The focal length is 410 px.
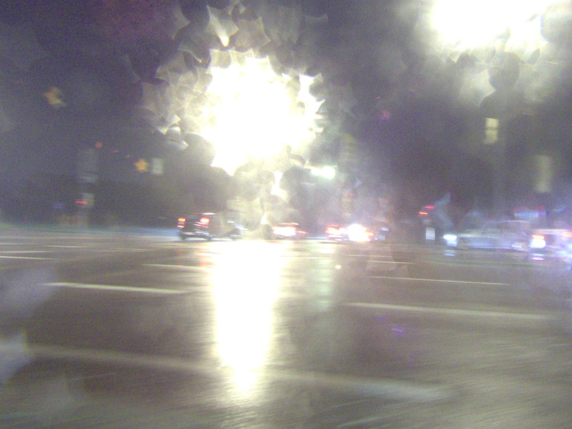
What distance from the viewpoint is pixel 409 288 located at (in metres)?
8.02

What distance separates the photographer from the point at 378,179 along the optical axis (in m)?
52.5

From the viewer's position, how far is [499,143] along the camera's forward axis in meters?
13.2

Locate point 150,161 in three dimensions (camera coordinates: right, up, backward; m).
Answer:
(-11.23, 4.30, -35.67)

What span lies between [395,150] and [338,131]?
24.6 metres

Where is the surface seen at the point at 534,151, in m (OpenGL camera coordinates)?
(8.13, 1.97, -12.99)

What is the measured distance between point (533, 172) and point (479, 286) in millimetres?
6860

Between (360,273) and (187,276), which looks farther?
(360,273)

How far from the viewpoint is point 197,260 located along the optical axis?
11.7 metres

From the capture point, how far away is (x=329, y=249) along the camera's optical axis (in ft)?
52.5

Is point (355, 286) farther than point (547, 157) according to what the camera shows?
No

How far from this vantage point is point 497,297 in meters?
7.28

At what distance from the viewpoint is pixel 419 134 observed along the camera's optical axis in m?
46.9

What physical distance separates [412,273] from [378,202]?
37891mm

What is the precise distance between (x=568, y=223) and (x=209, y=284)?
928 inches

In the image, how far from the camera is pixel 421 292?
7626 mm

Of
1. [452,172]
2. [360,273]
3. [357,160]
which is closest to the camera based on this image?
[360,273]

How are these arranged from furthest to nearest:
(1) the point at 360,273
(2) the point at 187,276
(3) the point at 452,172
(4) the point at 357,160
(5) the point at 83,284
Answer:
(3) the point at 452,172 → (4) the point at 357,160 → (1) the point at 360,273 → (2) the point at 187,276 → (5) the point at 83,284

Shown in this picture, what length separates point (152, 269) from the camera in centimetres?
1004

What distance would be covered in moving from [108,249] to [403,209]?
31314 millimetres

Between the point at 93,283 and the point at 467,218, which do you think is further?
the point at 467,218

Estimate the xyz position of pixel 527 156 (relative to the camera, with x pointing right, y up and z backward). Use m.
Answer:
(7.91, 1.83, -13.03)

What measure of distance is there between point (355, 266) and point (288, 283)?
11.2 feet
